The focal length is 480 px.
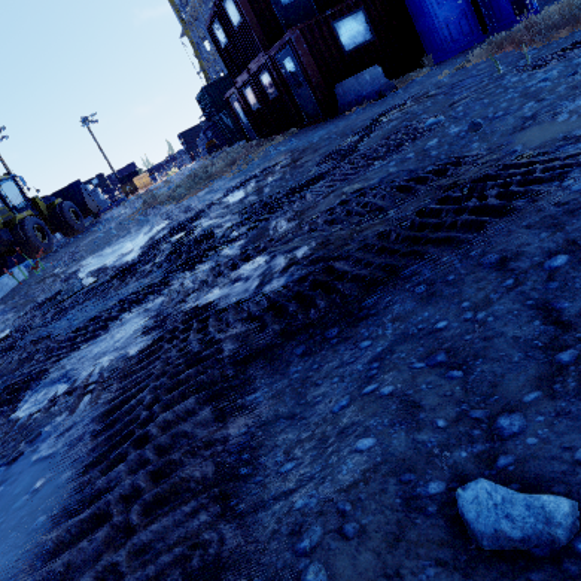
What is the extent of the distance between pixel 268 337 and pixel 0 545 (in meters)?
1.40

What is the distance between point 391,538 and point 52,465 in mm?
1875

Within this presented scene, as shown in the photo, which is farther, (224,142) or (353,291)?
(224,142)

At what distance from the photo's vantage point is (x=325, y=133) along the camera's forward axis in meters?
10.00

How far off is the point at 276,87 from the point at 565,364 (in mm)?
15324

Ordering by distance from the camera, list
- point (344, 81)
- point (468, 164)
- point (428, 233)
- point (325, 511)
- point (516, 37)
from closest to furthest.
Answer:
point (325, 511) → point (428, 233) → point (468, 164) → point (516, 37) → point (344, 81)

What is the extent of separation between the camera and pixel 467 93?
5.96 m

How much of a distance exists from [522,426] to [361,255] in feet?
5.43

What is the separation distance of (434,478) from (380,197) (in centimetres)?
276

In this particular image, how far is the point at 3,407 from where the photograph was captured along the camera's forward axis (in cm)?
342

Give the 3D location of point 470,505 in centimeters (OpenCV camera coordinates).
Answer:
(39, 47, 116)

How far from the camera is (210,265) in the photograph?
454cm

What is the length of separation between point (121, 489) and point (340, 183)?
433 cm

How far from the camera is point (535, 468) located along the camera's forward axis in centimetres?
124

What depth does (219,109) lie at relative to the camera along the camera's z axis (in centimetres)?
3584

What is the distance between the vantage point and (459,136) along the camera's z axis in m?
4.41

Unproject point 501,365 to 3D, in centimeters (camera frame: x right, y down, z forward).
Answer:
(69, 23, 167)

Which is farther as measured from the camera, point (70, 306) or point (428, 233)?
point (70, 306)

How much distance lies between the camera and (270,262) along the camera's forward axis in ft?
11.5

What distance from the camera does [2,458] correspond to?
2755 mm

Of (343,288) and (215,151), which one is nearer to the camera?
(343,288)

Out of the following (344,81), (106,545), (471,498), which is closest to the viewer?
(471,498)

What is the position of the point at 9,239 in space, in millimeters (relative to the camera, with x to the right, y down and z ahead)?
(-12048, -2250, 19454)
